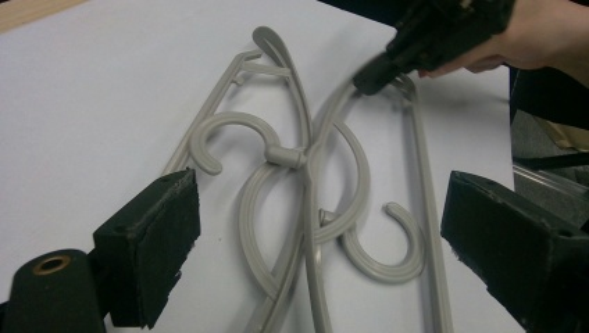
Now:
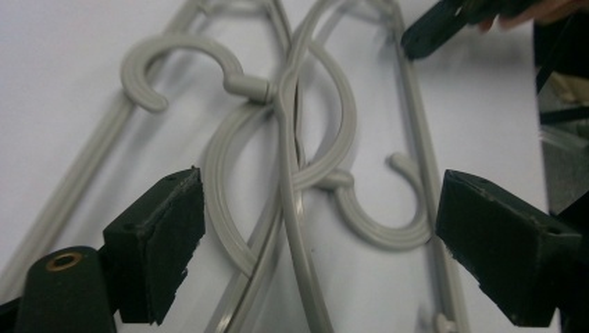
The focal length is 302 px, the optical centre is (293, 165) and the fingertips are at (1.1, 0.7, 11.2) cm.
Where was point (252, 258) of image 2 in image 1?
[276, 286]
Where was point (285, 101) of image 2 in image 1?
[312, 170]
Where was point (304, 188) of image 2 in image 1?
[323, 241]
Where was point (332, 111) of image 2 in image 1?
[349, 176]
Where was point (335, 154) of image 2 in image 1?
[351, 214]
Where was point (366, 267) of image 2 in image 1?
[366, 296]
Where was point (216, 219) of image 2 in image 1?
[248, 255]
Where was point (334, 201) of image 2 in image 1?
[340, 244]
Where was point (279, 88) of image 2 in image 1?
[308, 158]
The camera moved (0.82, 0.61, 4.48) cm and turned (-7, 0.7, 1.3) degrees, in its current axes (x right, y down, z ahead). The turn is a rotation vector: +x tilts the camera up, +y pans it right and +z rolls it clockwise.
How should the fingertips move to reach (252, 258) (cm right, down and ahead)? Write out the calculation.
Same point in image 1: (276, 286)
Lens distortion: small
Without the rotation = (276, 286) rotated by (7, -0.7, -1.3) degrees = (275, 245)
Disparity in x = 275 − 252 = 23 px
Pixels from centre = 275 − 293 = -18 px
Depth = (focal length × move right − pixels from centre × move ahead) ÷ disparity = (302 × 0.82 − (-18) × 4.48) ÷ 23 = (247.64 − (-80.64)) ÷ 23 = 328.28 ÷ 23 = 14.3 cm
Right of the camera = (x − centre x) × depth ÷ focal length = (252 − 293) × 14.3 ÷ 302 = -1.9 cm
Down from the camera = (y − centre y) × depth ÷ focal length = (258 − 165) × 14.3 ÷ 302 = 4.4 cm
From the fingertips = (right, down, depth) − fingertips = (-1.9, 4.4, 14.3) − (1.1, 0.7, 11.2) = (-3.0, 3.7, 3.1) cm
Between the fingers? no
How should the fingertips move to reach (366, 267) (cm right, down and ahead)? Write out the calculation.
Same point in image 1: (366, 296)
Lens distortion: small, but the point shifts too little to triangulate reliably
Estimated depth ≈ 15.4 cm
Right of the camera = (x − centre x) × depth ÷ focal length = (366 − 293) × 15.4 ÷ 302 = 3.7 cm
Down from the camera = (y − centre y) × depth ÷ focal length = (267 − 165) × 15.4 ÷ 302 = 5.2 cm
From the fingertips = (right, down, depth) − fingertips = (3.7, 5.2, 15.4) − (1.1, 0.7, 11.2) = (2.6, 4.5, 4.2) cm
Between the fingers? no
